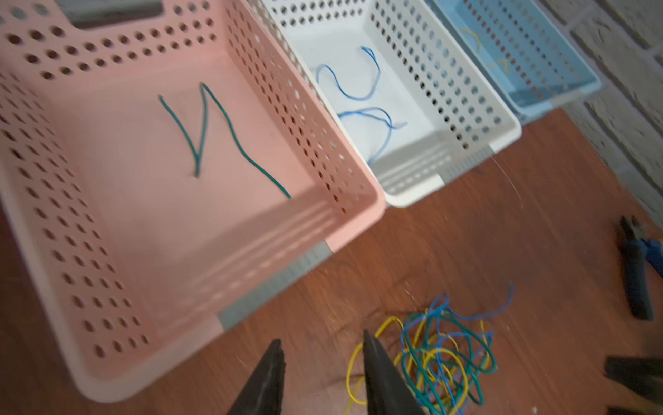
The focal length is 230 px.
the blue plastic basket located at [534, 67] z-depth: 38.9 cm
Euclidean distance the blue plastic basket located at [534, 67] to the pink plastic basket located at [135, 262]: 61.0 cm
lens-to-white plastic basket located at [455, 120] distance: 31.3 cm
